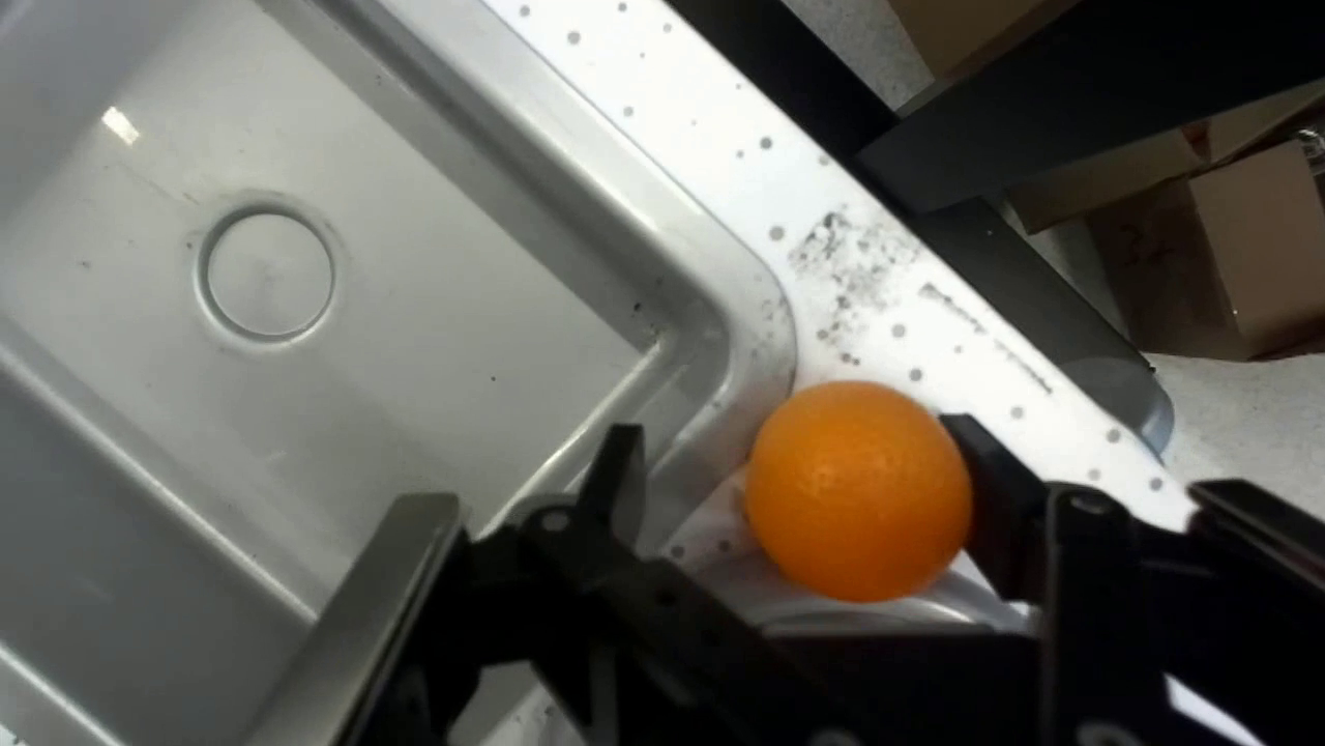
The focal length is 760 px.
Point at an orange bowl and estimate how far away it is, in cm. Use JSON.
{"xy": [858, 492], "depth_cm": 13.6}
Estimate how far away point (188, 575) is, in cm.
21.3
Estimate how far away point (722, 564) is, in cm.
17.0
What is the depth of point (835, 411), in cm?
14.5
